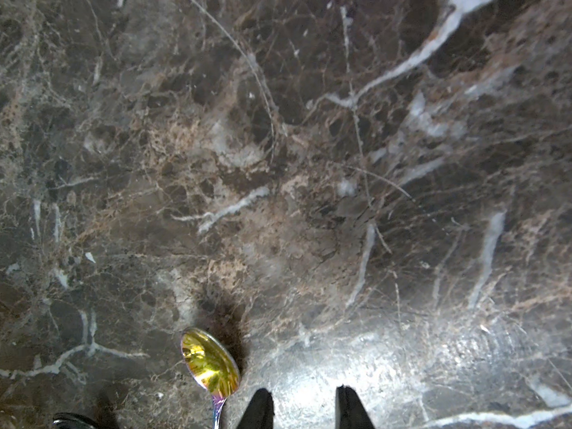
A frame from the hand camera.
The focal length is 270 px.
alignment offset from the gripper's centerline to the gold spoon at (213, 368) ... 5.0 cm to the left; 3.7 cm down
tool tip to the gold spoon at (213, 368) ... 7.6 cm
